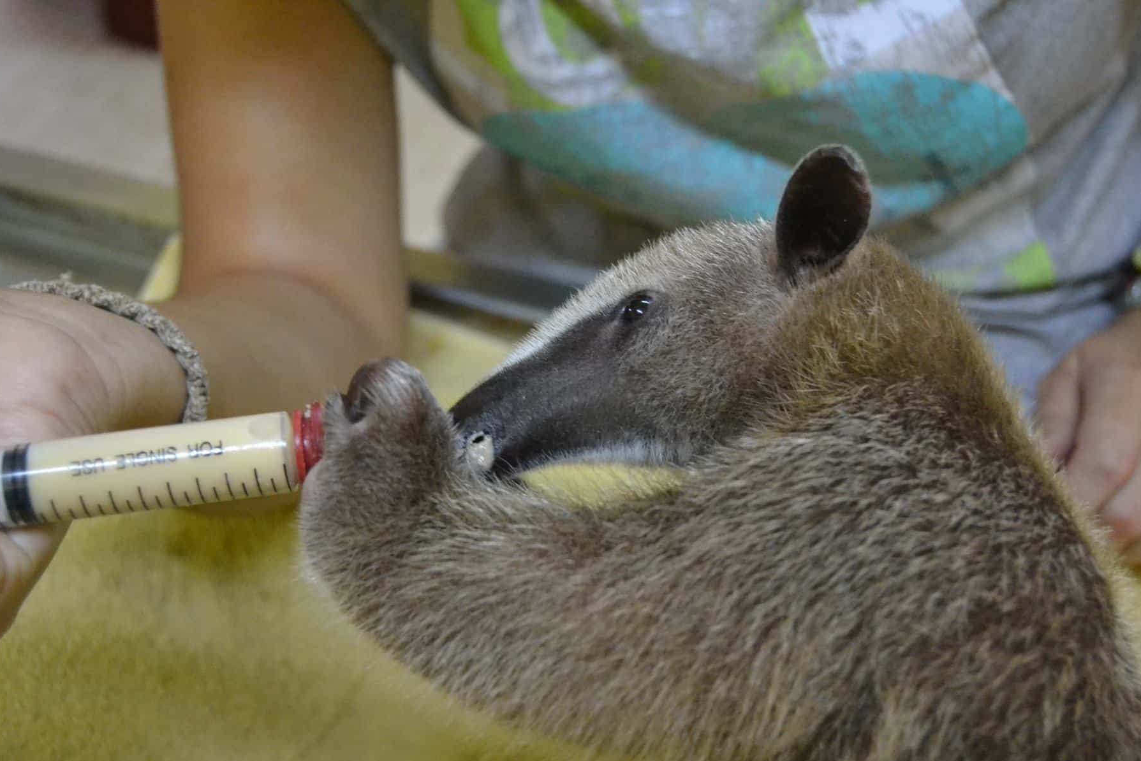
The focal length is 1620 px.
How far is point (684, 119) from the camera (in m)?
0.59
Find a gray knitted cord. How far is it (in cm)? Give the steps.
Location: (150, 324)
Edges: (27, 281), (208, 384)
Apparent size = sqrt((208 - 27)**2 + (384 - 281)**2) = 208 px
Real size ~ 6.0 cm
Depth = focal length * real size / apparent size = 1620 * 6.0 / 208 = 46.7 cm
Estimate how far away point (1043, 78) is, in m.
0.55
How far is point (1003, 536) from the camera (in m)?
0.40
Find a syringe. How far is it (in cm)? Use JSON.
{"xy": [144, 467], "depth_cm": 40.2}
